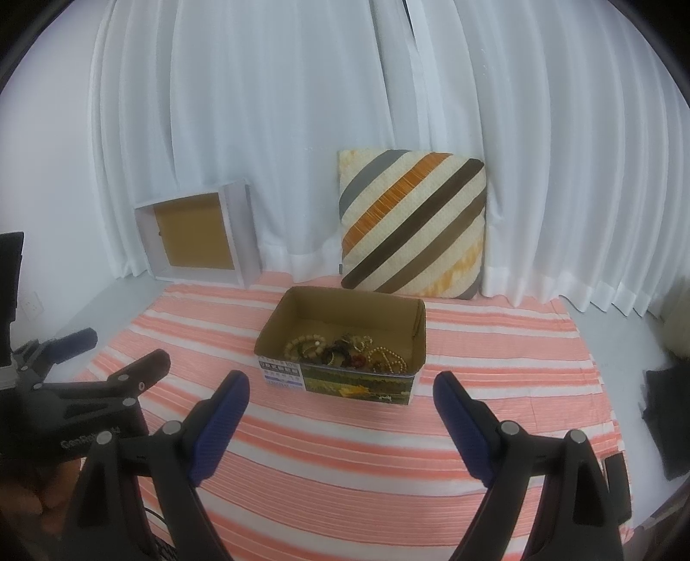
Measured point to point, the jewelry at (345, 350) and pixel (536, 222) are 0.566 meters apart.
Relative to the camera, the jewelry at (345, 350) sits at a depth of 0.542 meters.
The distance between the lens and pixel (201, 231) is 0.813 meters.
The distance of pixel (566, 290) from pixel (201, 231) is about 1.250 meters.
